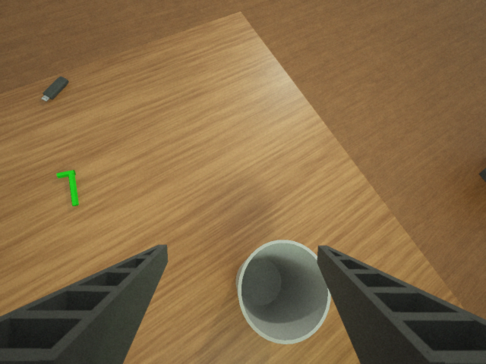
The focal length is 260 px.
### alignment move for the cup? Answer in a sentence.
Jog 51 mm right and 135 mm down.

### How far are you from the plug? Measure from the fingertips. Answer in a sentence.
It's 381 mm.

### how far left or right do the fingers have to go to be in line with the hex key
Answer in a sentence.
It comes to 217 mm left.

### What's the forward offset of the hex key from the fingertips along the tool axis? Answer in a sentence.
The hex key is 190 mm ahead.

